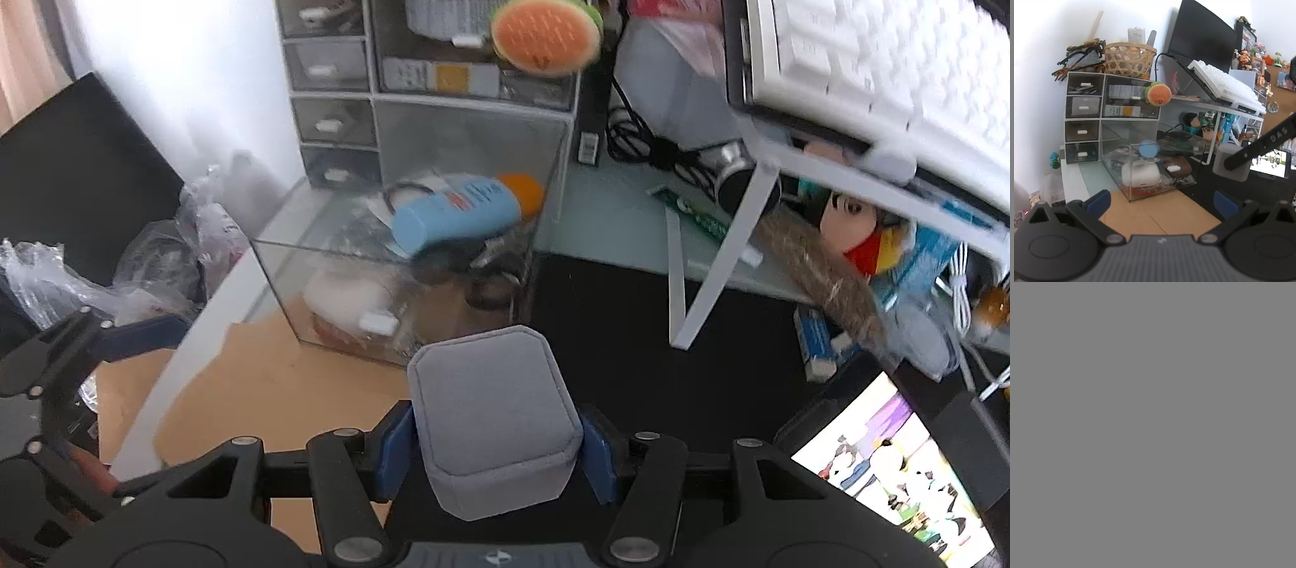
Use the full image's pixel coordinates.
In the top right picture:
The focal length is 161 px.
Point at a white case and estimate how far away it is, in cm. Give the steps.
Position in the image: (1140, 174)
Opposite edges: (1121, 175), (1159, 172)
Apparent size = sqrt((1159 - 1121)^2 + (175 - 172)^2) = 38 px
Physical size: about 5.8 cm
Distance from the camera = focal length * physical size / apparent size = 161 * 5.8 / 38 = 24.6 cm
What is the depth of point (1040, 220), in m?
0.068
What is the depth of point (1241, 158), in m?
0.176
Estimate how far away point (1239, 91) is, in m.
0.401
